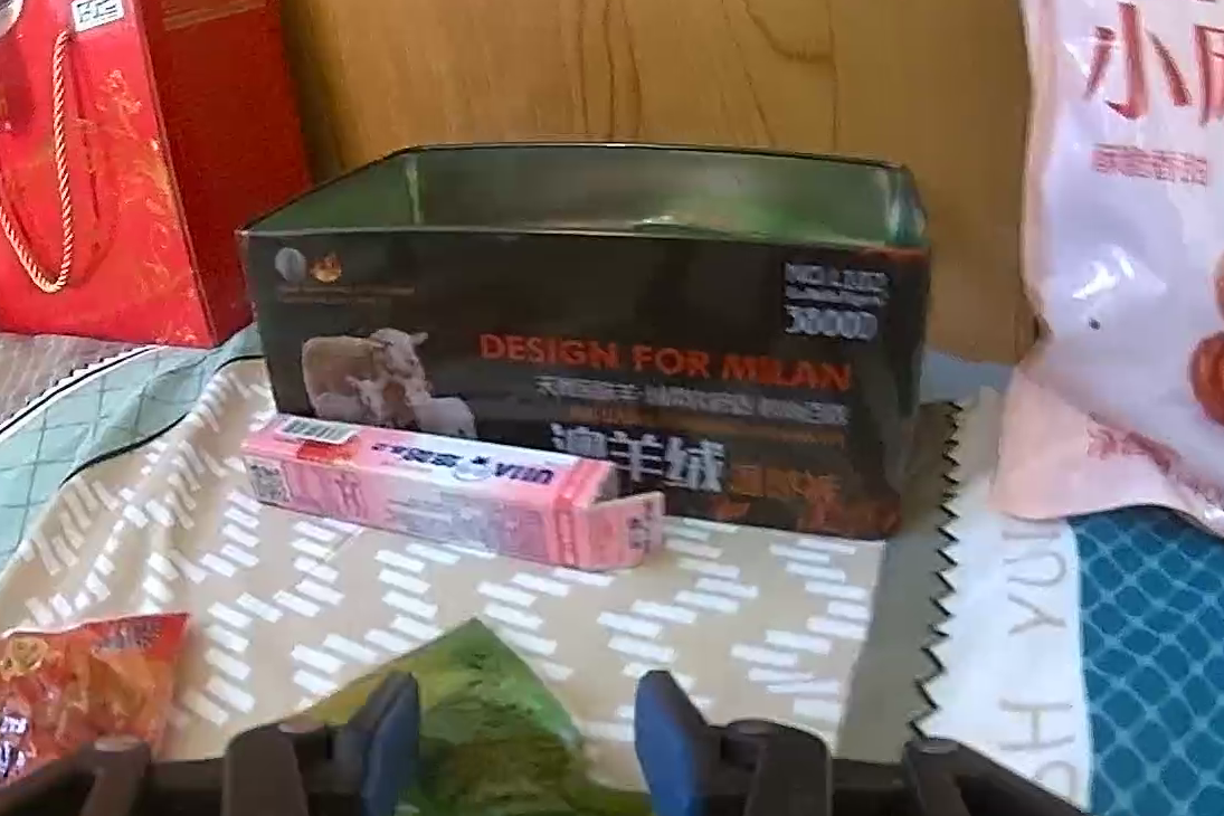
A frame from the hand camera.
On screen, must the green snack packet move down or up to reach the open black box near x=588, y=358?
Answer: Up
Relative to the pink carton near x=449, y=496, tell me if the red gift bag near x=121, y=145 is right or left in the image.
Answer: Left
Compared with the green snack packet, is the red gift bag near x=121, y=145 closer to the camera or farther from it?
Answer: Farther
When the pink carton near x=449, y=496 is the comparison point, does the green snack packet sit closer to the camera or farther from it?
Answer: Closer
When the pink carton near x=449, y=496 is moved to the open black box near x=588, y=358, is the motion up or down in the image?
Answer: Up
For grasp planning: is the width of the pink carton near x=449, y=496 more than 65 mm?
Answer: No
